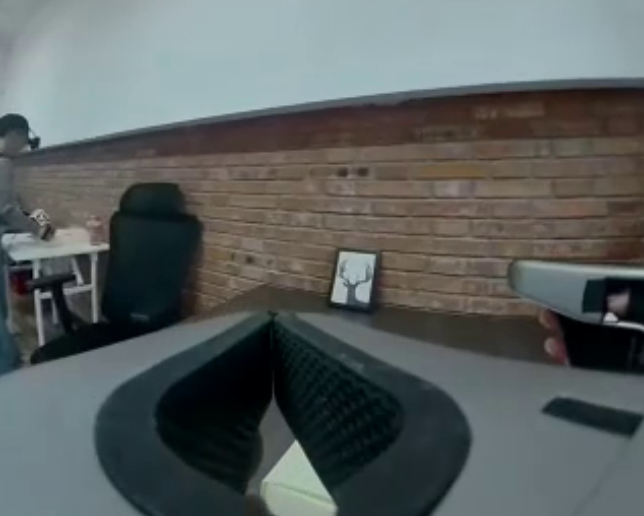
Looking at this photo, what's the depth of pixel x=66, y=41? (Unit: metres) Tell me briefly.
The depth of pixel x=66, y=41 is 1.418 metres.

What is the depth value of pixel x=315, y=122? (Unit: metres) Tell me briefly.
The camera sees pixel x=315, y=122 at a depth of 1.017 metres.

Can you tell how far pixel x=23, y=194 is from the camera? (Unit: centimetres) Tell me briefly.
Pixel x=23, y=194 has a depth from the camera of 228.5 centimetres.

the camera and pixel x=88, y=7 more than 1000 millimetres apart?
Yes.

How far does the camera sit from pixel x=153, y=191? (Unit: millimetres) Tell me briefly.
Looking through the camera, pixel x=153, y=191 is about 1257 millimetres away.

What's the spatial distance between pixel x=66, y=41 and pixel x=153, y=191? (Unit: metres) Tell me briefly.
distance from pixel x=66, y=41 to pixel x=153, y=191 is roughly 1.728 metres

